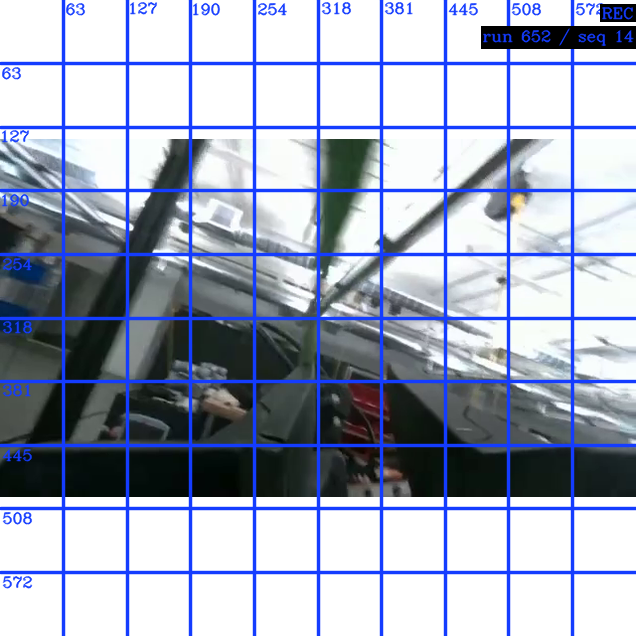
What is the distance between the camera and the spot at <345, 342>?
4.93 metres from the camera.
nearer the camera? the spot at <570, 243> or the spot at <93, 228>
The spot at <570, 243>, by the look of it.
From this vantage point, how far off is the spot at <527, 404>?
That's 5.03 metres.
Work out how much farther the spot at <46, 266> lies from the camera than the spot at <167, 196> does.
2.94 metres.
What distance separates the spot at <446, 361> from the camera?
Roughly 4.90 metres from the viewpoint.
